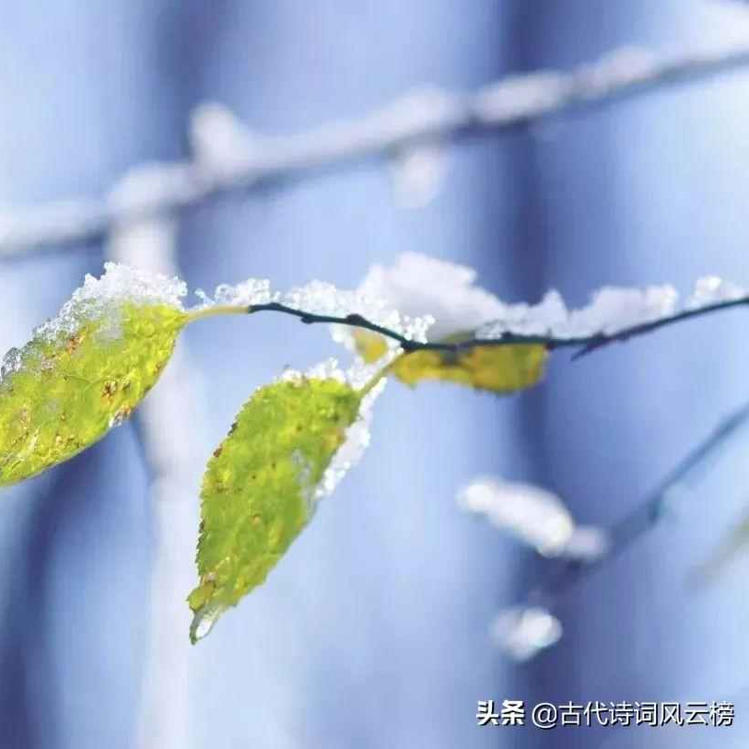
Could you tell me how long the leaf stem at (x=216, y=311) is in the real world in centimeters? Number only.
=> 1.1
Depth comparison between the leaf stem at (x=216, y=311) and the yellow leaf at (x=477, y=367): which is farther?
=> yellow leaf
